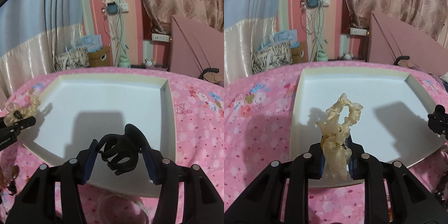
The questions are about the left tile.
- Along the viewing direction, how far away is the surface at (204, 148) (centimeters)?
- 12.3 cm
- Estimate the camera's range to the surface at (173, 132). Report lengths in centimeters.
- 13.4 cm
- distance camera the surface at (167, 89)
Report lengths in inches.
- 8.1 in
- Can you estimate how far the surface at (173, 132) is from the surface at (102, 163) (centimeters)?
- 11.6 cm
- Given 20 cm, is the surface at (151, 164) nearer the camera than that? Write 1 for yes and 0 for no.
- 1
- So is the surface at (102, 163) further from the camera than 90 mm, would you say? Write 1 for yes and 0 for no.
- 1
